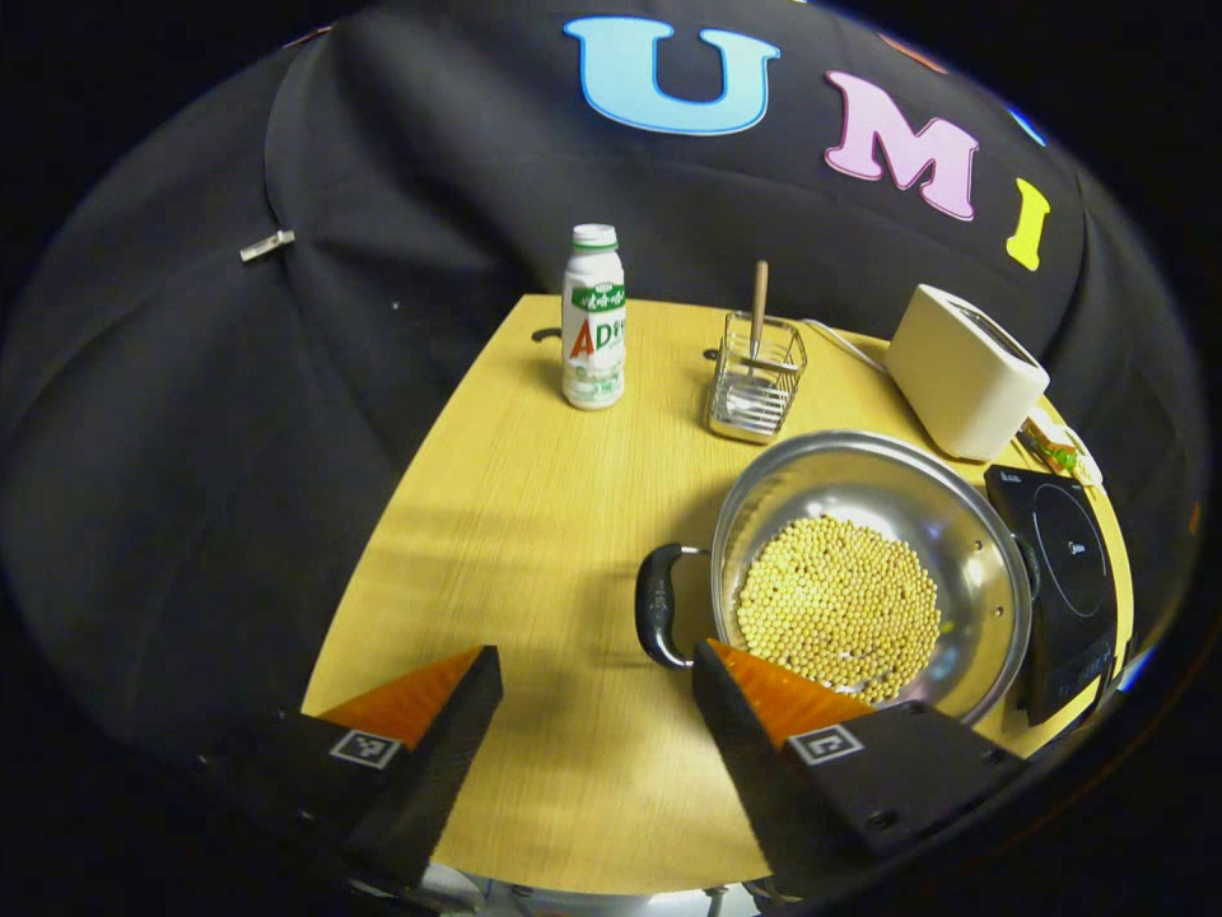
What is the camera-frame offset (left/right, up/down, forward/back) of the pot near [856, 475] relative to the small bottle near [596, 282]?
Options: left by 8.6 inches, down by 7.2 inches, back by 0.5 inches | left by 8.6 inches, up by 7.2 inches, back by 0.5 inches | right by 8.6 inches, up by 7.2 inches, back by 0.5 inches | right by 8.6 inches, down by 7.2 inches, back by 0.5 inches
right by 8.6 inches, down by 7.2 inches, back by 0.5 inches
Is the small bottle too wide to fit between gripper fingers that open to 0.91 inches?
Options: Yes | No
Yes
